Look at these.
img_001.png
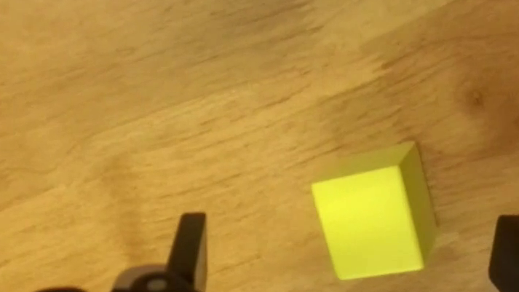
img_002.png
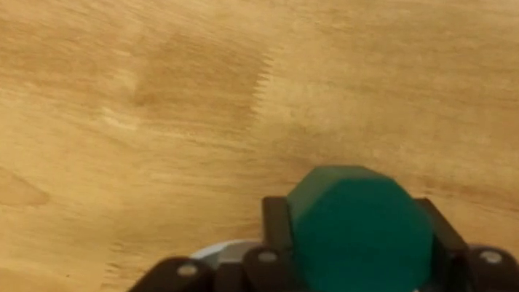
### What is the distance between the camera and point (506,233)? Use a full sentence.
Seen from the camera, point (506,233) lies at a depth of 24.2cm.

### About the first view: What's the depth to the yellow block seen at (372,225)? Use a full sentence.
From the lens, the yellow block seen at (372,225) is about 15.8cm away.

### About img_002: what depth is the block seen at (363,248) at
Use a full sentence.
The block seen at (363,248) is at a depth of 13.9cm.

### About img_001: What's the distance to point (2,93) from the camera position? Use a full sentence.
Seen from the camera, point (2,93) lies at a depth of 22.5cm.

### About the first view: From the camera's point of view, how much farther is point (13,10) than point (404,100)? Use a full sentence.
Point (13,10) is more remote from the camera than point (404,100) by 3.3cm.

